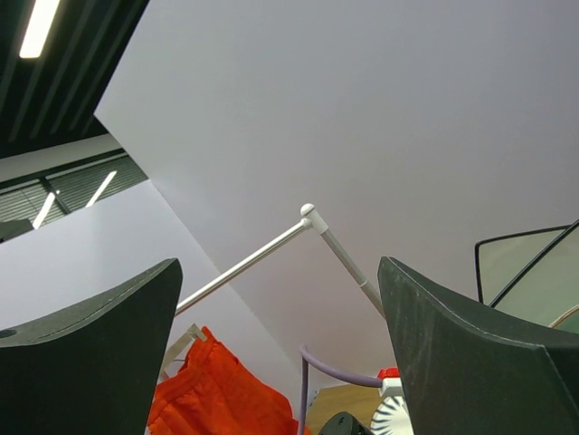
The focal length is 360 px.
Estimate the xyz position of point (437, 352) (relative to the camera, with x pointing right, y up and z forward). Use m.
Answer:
(0.037, -0.034, 0.089)

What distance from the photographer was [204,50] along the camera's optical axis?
903mm

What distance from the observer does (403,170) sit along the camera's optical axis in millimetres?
787

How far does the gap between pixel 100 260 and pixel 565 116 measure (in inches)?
43.71

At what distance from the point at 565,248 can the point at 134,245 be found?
40.93 inches

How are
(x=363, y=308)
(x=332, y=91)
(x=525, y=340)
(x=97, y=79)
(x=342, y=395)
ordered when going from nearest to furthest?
(x=525, y=340), (x=332, y=91), (x=363, y=308), (x=342, y=395), (x=97, y=79)

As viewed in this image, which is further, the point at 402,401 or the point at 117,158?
the point at 117,158

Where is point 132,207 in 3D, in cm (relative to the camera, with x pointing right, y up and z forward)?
(-50.4, 3.9, 111.9)

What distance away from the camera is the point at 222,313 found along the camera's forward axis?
1.157 metres

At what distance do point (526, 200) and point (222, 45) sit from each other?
0.767m

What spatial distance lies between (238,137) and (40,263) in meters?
0.592

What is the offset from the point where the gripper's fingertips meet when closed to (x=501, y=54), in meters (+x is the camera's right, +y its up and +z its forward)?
(0.375, 0.309, 0.468)

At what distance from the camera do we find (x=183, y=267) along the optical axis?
1147mm

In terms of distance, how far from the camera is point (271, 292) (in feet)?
3.782

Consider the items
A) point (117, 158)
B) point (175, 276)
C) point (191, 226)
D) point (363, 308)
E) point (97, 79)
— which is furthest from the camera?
point (117, 158)

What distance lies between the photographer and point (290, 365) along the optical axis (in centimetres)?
125.5

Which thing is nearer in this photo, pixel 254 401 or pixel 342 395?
pixel 254 401

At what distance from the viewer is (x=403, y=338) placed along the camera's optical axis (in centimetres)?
11.6

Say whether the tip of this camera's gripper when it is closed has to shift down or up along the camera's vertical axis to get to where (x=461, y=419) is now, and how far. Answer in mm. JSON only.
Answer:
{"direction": "down", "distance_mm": 24}

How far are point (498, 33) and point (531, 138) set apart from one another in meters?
0.195

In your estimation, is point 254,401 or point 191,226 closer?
point 254,401

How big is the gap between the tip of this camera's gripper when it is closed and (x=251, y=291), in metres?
1.077

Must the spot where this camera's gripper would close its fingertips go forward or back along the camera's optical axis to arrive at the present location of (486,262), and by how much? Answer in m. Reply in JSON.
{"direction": "forward", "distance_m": 0.232}

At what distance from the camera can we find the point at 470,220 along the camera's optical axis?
0.762 meters

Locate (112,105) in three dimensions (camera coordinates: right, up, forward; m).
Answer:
(-0.594, 0.377, 1.167)

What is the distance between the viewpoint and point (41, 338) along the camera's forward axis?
0.234 ft

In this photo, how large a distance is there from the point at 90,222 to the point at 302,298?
2.162 ft
